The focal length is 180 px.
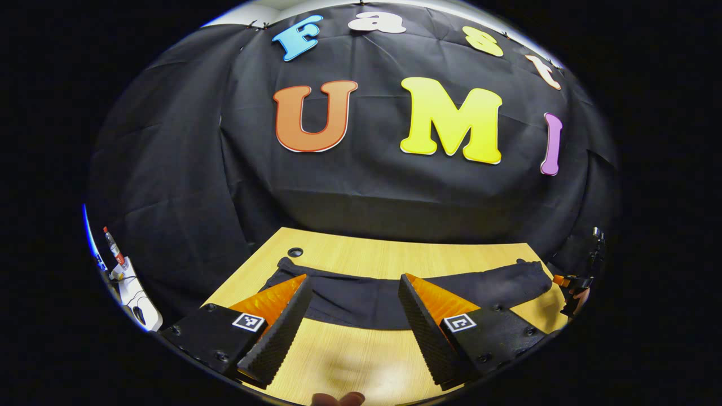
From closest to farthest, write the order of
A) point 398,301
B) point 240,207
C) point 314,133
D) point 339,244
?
point 398,301 → point 314,133 → point 339,244 → point 240,207

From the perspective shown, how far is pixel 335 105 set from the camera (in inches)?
18.97

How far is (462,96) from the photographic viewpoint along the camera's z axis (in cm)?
38.8

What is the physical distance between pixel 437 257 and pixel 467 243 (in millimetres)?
179

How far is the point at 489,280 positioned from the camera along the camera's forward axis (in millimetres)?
392

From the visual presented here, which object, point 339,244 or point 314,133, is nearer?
point 314,133

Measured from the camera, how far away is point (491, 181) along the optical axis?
469mm

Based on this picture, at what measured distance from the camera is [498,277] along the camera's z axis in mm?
396

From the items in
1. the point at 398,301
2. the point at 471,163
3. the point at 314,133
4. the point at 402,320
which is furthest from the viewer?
the point at 314,133

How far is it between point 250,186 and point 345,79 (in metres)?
0.600

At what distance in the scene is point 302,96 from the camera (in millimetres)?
487

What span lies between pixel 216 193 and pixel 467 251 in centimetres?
102.9

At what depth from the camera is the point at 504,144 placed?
40.6 cm

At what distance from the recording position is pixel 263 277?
0.403 metres

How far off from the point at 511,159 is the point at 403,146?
37.6 centimetres

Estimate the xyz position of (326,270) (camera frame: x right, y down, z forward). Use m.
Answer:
(-0.095, 0.198, 0.465)

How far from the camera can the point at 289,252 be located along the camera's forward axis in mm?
527

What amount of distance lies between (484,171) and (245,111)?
89.8 cm

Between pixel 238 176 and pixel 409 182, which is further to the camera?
pixel 238 176

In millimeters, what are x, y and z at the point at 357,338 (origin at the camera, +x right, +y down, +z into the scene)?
(-7, 297, 272)

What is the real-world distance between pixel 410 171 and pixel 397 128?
0.155 m

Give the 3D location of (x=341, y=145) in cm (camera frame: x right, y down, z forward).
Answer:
(-5.9, -21.7, 52.9)

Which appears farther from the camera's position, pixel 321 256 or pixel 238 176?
pixel 238 176
